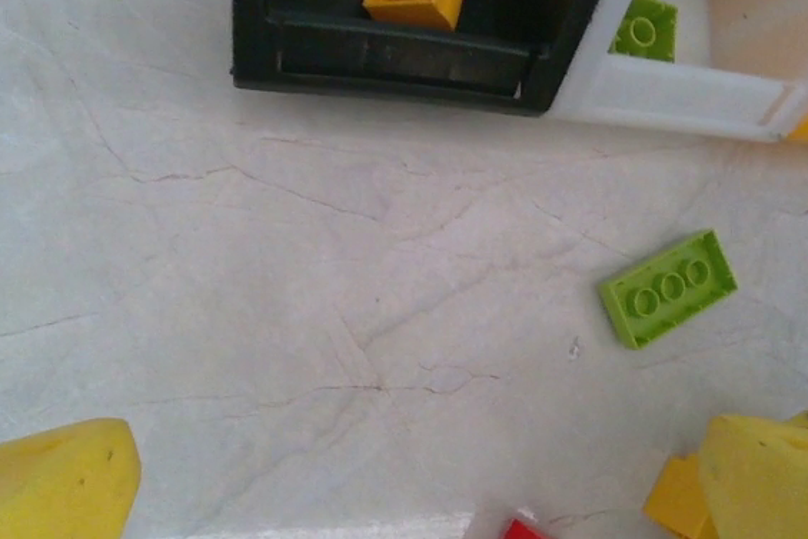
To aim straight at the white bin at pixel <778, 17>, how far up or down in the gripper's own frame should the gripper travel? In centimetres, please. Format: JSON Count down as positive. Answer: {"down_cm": -5.1}
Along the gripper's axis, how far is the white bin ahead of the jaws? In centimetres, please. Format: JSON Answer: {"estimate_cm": 19.5}
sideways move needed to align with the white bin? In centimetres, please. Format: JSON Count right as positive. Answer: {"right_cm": 16.2}
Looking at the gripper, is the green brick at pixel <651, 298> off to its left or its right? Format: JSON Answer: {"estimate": "right"}
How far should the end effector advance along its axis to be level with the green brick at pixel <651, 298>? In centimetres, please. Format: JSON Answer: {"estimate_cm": 14.5}
